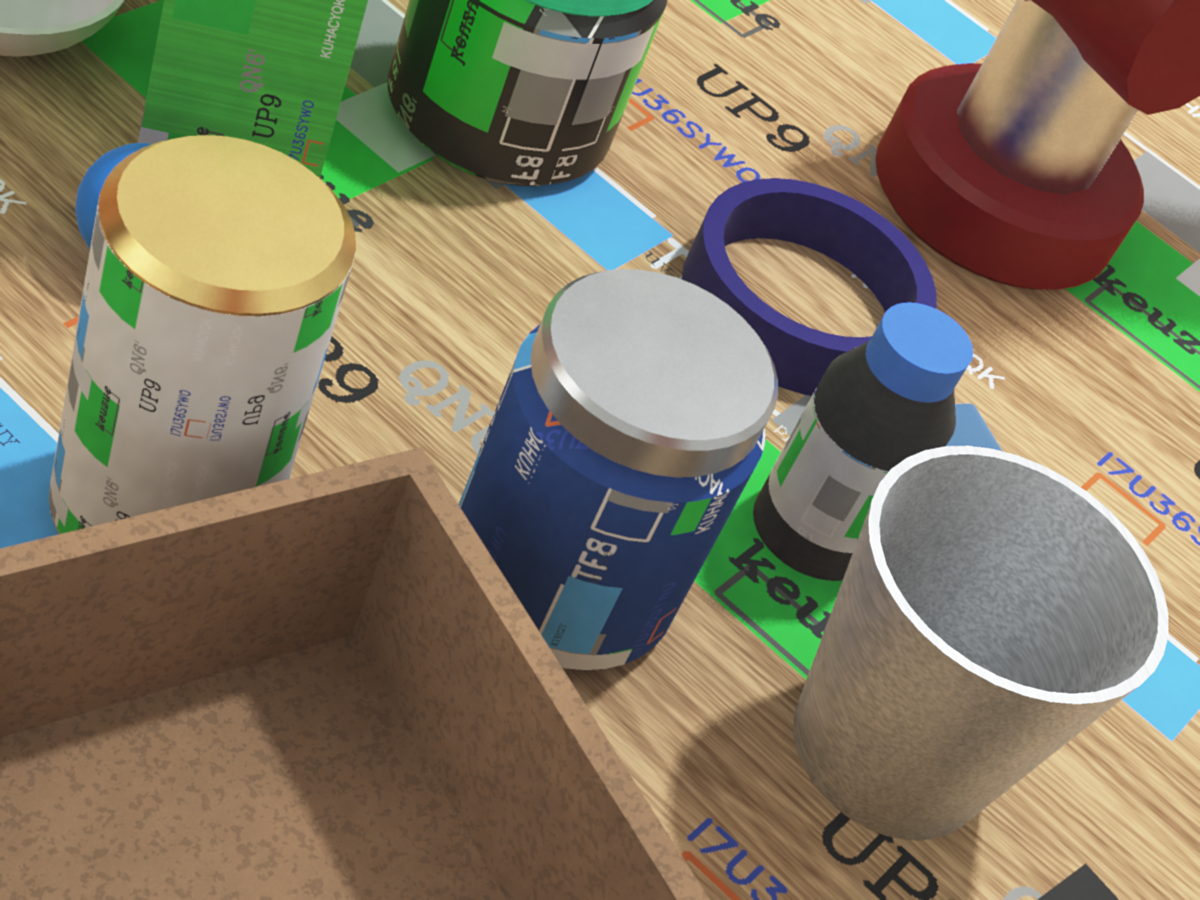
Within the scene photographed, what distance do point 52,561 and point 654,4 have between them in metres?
0.337

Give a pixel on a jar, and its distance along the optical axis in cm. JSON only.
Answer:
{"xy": [619, 458], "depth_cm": 54.1}

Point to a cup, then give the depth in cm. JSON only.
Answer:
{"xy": [996, 604], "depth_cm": 61.8}

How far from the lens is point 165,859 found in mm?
522

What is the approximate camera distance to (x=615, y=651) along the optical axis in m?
0.599

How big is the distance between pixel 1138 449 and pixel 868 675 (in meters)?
0.247

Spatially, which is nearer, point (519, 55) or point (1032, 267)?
point (519, 55)

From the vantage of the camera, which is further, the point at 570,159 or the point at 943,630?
the point at 570,159

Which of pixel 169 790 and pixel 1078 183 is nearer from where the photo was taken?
pixel 169 790

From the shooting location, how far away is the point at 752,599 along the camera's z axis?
2.134 feet

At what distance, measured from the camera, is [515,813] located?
530 millimetres

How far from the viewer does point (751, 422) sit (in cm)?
54.9

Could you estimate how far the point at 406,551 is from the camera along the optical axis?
1.804ft

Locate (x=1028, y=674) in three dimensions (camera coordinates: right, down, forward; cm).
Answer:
(13.0, 6.8, 61.4)

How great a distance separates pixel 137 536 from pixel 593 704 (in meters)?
0.163

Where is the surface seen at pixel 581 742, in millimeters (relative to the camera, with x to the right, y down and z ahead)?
(-5, 72, 497)

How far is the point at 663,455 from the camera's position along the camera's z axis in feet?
1.764

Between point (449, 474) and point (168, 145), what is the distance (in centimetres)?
16.2

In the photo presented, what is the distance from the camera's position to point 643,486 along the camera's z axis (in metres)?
0.546
